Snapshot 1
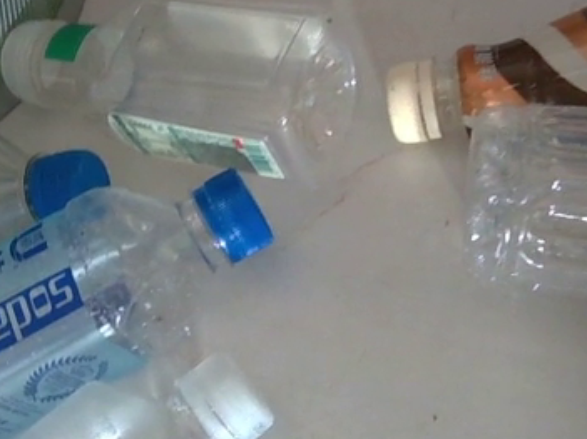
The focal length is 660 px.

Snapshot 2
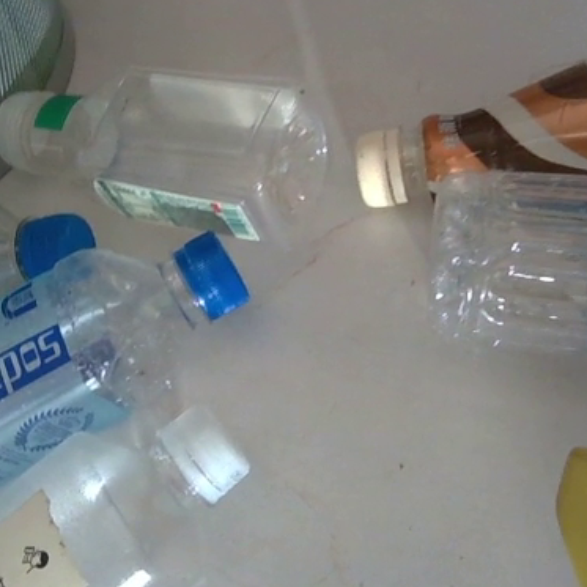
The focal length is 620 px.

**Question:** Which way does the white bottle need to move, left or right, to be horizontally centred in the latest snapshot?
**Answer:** right

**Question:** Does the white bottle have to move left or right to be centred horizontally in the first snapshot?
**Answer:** right

